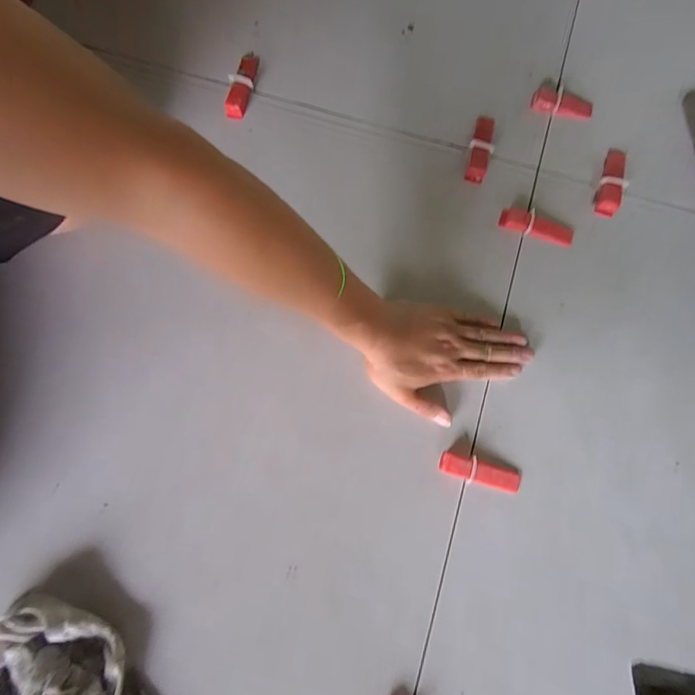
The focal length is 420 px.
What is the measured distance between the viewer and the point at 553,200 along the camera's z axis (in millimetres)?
506

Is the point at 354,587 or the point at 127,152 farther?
the point at 354,587

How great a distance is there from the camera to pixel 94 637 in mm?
413

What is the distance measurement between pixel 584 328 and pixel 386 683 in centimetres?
43.9

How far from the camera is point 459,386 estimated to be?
0.471 metres

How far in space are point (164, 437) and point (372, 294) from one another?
28.0cm

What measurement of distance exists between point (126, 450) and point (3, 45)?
1.276ft

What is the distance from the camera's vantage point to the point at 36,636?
1.323 ft

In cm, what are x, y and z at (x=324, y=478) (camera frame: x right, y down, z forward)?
(-2.6, 14.5, 47.2)

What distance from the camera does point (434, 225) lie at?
542 mm

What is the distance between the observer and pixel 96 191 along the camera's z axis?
0.745 feet

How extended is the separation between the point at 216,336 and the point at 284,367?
0.282 feet

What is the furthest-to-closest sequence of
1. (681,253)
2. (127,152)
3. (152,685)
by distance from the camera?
(681,253), (152,685), (127,152)

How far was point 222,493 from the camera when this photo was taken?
0.462 m

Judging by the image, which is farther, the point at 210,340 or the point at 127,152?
the point at 210,340

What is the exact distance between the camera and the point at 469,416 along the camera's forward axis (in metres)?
0.463

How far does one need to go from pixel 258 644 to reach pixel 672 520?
447 mm

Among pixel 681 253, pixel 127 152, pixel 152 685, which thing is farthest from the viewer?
pixel 681 253

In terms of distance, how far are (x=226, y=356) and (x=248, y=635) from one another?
11.38 inches

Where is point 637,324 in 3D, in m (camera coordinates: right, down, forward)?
(0.340, -0.028, 0.494)

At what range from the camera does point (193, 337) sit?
0.480 m

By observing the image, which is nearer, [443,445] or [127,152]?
[127,152]

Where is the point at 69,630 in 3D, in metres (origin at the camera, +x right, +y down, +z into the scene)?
(-0.263, 0.268, 0.408)
